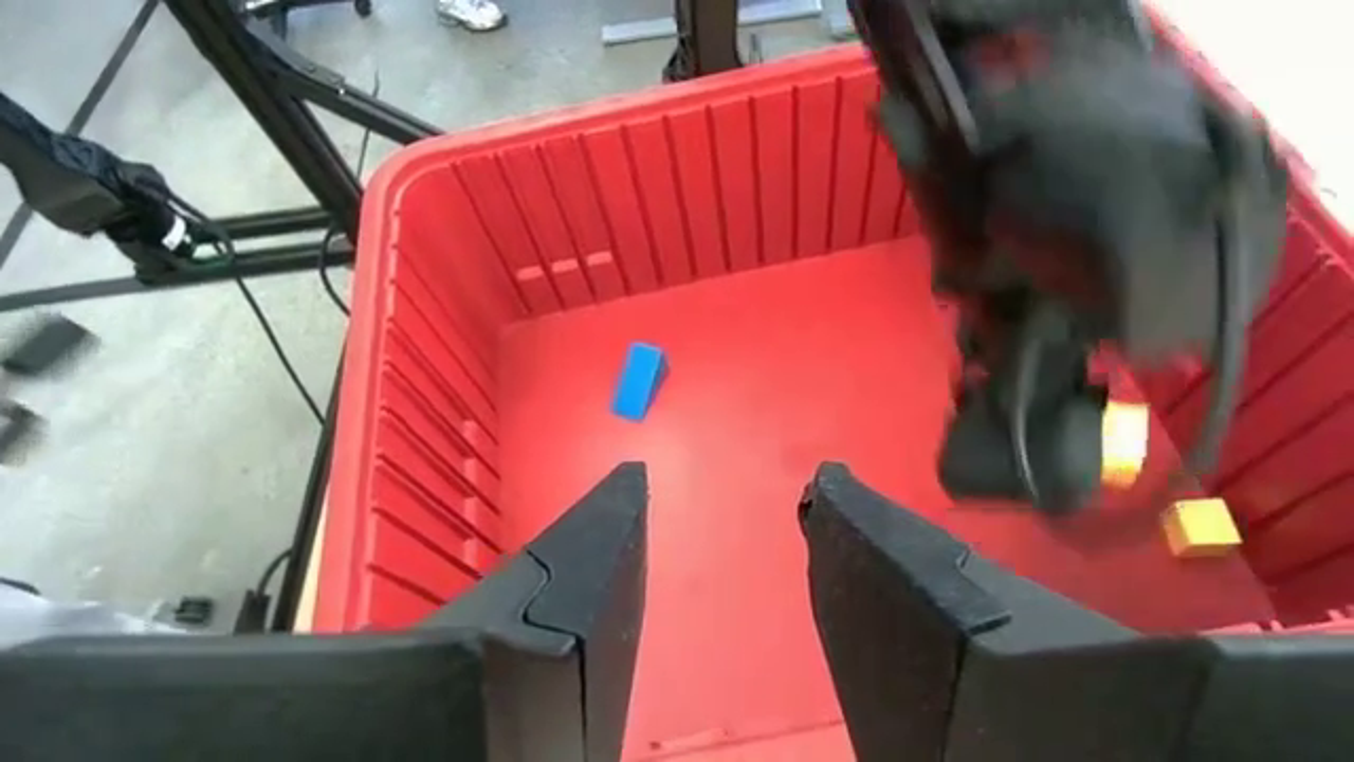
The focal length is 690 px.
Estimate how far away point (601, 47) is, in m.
2.306
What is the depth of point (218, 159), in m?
2.216
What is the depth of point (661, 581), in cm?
52.1
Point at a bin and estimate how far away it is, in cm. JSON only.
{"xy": [680, 219], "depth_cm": 58.7}
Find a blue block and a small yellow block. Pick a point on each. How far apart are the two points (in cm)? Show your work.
Blue block: pixel (646, 367), depth ≈ 59.1 cm
Small yellow block: pixel (1196, 519), depth ≈ 46.9 cm
Gap in the image plane ≈ 39.7 cm
Depth gap = 59.1 - 46.9 = 12.2 cm
Total distance = √(gap in the image plane² + depth gap²) = √(39.7² + 12.2²) = 41.5 cm
